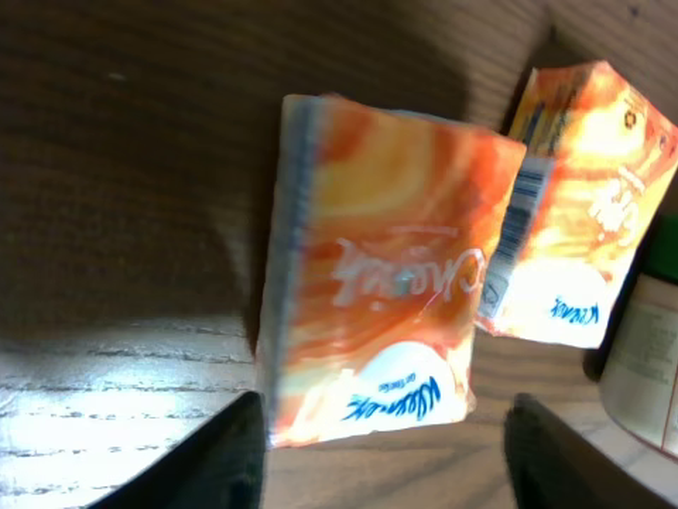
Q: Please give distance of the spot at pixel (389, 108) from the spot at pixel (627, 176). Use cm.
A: Approx. 6.9 centimetres
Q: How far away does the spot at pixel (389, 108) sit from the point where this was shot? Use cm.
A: Approx. 11.6 centimetres
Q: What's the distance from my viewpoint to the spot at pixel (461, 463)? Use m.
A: Approx. 0.172 metres
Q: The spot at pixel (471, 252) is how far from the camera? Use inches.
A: Approx. 4.1 inches
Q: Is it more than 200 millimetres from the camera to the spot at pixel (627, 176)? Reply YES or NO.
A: NO
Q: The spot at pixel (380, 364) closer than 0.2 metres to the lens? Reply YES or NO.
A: YES
